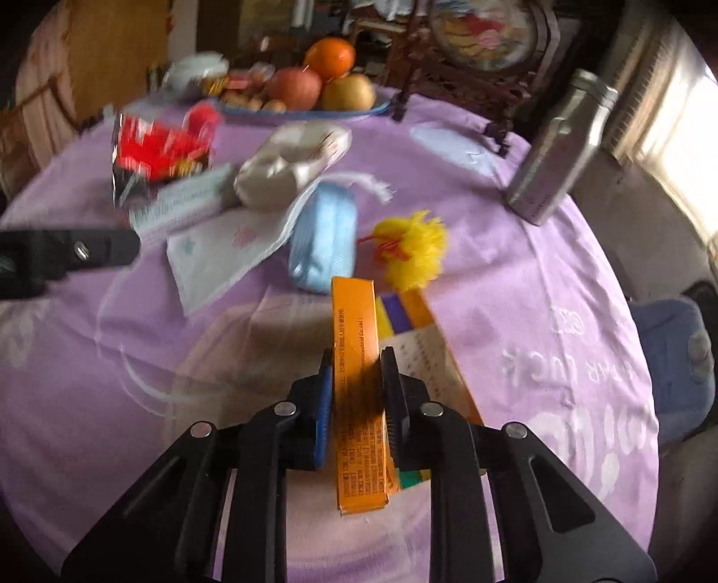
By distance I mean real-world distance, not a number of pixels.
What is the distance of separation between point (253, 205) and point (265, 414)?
159 millimetres

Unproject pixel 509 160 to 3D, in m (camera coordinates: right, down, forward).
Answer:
(0.272, -0.230, 0.414)

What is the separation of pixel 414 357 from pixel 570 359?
0.16 meters

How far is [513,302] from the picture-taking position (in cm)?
20.2

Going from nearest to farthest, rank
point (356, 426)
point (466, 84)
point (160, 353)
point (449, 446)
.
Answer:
point (449, 446)
point (356, 426)
point (160, 353)
point (466, 84)

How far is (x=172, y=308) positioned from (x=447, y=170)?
0.33m

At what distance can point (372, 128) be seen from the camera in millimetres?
358

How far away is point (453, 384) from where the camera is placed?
0.385 feet

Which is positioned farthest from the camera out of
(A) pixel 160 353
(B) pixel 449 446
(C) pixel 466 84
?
(C) pixel 466 84

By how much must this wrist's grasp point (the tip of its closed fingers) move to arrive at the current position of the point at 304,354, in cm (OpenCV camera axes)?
(-3.2, 0.1, 1.9)

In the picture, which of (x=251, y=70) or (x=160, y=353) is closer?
(x=160, y=353)

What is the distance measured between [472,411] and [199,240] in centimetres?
20.4

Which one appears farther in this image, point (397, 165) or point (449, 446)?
point (397, 165)

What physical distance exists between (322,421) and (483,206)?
28.6cm

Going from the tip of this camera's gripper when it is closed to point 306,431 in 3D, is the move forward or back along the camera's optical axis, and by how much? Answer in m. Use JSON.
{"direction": "back", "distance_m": 0.057}

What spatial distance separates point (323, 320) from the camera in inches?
6.38

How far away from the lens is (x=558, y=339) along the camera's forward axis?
188mm

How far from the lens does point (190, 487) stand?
0.140ft

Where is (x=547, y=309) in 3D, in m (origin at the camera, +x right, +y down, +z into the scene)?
(0.167, 0.020, 0.206)

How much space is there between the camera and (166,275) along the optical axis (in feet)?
0.52

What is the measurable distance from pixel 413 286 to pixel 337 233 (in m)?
0.06

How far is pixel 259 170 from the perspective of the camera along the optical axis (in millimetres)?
176

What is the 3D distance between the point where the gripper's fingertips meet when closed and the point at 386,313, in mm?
30

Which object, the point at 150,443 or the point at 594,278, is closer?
the point at 150,443

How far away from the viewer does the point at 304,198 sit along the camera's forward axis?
0.16m

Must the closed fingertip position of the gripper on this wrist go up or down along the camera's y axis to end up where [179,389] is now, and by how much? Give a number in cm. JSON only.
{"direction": "down", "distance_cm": 1.9}

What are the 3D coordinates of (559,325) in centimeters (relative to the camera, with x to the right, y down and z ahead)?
(17.7, 3.4, 19.8)
